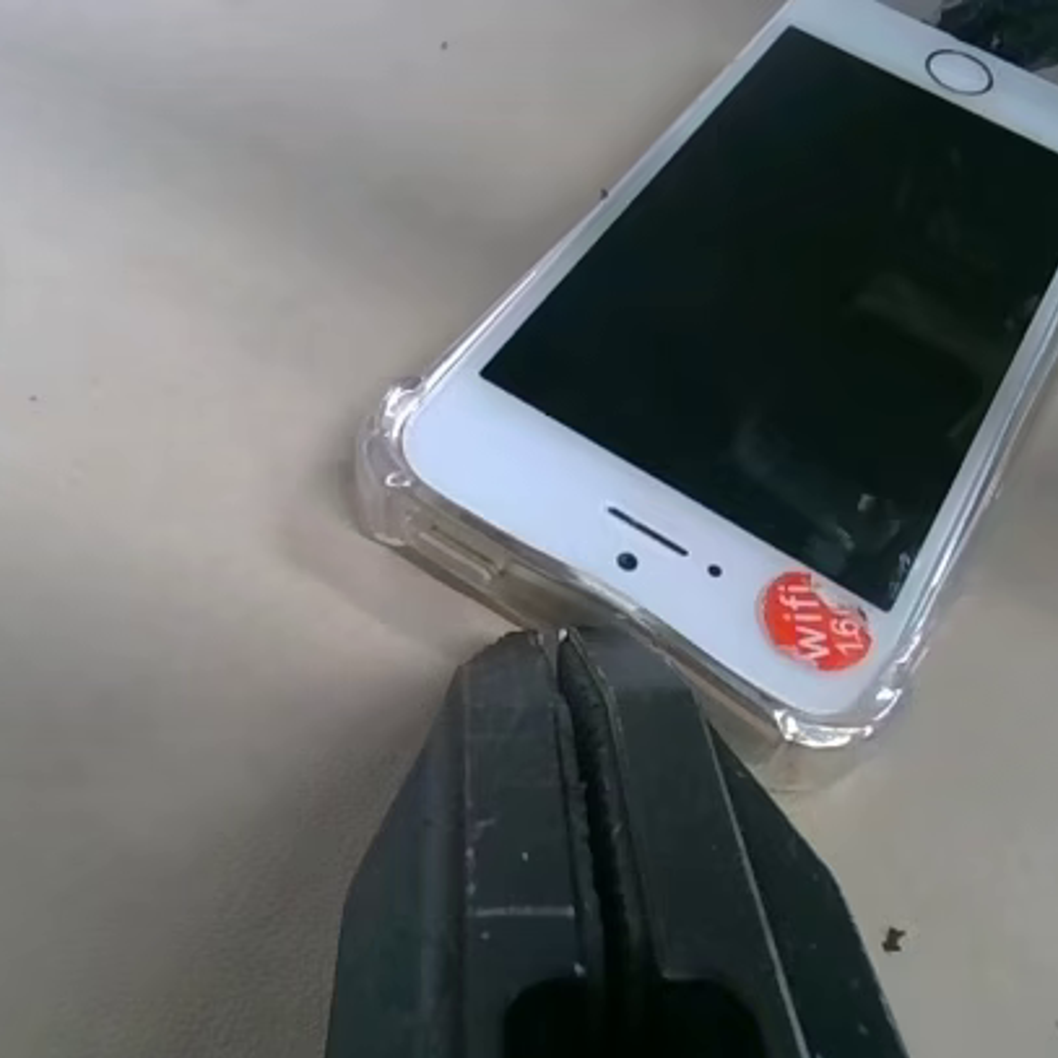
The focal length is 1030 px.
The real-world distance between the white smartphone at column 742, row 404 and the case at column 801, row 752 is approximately 4 centimeters.
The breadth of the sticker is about 1 centimeter.
